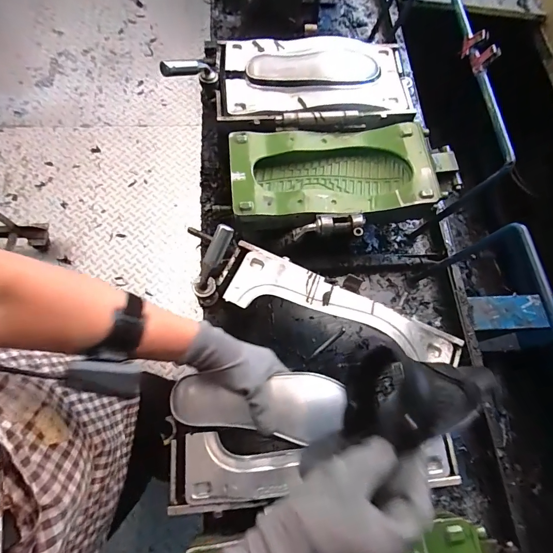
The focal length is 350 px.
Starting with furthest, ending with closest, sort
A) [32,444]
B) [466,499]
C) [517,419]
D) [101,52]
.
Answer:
1. [101,52]
2. [517,419]
3. [466,499]
4. [32,444]

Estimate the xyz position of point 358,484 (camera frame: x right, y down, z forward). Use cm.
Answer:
(6.8, 17.1, 28.5)

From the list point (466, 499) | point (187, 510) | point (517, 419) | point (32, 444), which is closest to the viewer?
point (32, 444)

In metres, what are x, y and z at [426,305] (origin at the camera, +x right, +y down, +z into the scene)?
(0.302, 0.058, 0.698)

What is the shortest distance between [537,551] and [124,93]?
2385mm

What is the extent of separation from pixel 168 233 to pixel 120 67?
94.1cm

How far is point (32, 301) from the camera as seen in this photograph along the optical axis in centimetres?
31.0

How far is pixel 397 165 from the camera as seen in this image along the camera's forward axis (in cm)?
62.6

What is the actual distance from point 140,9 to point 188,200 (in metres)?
1.157

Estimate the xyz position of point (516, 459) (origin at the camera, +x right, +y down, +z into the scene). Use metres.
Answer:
(0.846, 0.647, 1.225)

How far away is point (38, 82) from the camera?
1668 millimetres

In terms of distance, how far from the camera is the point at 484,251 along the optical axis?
4.781ft

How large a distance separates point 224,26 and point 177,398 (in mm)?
983

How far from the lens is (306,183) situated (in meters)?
0.632

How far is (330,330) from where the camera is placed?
669 millimetres

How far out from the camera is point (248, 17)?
0.945 meters

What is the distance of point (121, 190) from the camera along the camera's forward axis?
149.2 centimetres

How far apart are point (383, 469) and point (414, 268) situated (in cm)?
48.8

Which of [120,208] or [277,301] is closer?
[277,301]

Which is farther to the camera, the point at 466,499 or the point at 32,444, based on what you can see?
the point at 466,499

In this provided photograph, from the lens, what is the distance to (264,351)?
1.543ft

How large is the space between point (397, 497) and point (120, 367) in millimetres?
282

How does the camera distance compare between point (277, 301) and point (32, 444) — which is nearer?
point (32, 444)
